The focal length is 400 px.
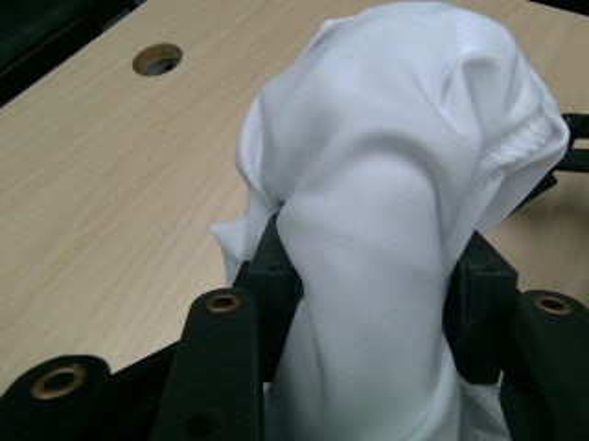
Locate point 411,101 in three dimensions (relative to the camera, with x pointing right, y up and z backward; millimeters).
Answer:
(23, 23, -76)

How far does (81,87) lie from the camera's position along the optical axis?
396 millimetres

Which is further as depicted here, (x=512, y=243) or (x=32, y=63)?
(x=32, y=63)

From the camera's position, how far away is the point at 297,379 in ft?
0.254

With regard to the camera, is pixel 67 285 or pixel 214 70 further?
pixel 214 70

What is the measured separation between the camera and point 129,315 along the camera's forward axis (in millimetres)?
269

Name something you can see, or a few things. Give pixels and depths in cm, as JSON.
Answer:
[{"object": "white cloth", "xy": [383, 212], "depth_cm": 7.0}]

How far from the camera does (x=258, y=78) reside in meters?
0.372

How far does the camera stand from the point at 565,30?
1.167 feet

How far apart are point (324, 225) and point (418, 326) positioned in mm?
26

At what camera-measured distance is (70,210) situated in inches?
12.62

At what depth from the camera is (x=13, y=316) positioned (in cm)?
28.0

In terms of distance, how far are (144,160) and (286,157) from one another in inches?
10.84

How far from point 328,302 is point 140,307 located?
0.230 m

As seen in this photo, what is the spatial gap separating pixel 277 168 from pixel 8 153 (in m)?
0.360

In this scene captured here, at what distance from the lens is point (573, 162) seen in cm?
22.3

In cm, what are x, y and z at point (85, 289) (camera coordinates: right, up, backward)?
(-14.0, -4.7, -28.3)

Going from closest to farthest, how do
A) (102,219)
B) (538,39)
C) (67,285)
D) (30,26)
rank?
1. (67,285)
2. (102,219)
3. (538,39)
4. (30,26)
